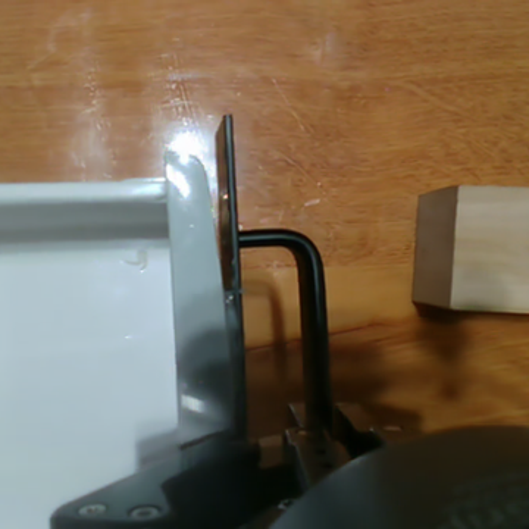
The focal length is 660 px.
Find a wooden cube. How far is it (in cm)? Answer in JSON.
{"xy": [500, 234], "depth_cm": 30.7}
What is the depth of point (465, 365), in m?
0.367
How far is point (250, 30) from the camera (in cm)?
35.9
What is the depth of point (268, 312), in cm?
36.3
